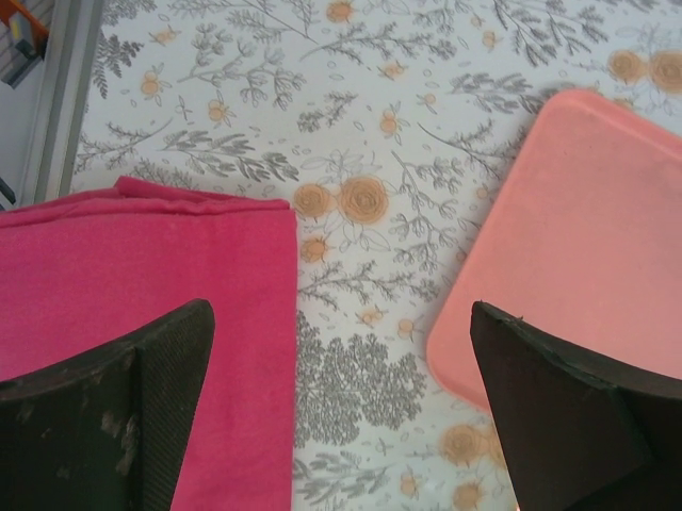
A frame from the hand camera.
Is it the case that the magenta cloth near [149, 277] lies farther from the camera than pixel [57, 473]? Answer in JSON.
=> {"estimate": true}
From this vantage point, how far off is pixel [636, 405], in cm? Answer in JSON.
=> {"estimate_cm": 6.5}
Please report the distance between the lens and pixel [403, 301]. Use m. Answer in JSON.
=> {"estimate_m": 0.326}
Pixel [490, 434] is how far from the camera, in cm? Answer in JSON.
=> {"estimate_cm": 31.9}
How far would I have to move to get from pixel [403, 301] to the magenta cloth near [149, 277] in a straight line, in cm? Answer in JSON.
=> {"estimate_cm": 18.5}
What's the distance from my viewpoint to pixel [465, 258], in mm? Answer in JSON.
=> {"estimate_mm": 331}
